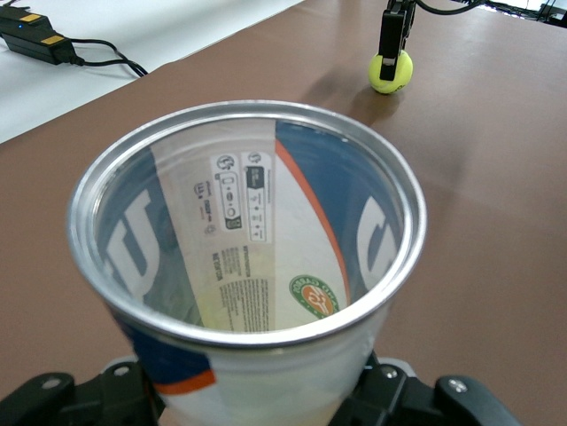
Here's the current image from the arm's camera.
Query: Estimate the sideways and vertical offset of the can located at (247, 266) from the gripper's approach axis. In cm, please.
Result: Left 0.9 cm, then up 3.7 cm.
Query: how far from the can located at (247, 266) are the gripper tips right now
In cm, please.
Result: About 3.9 cm.
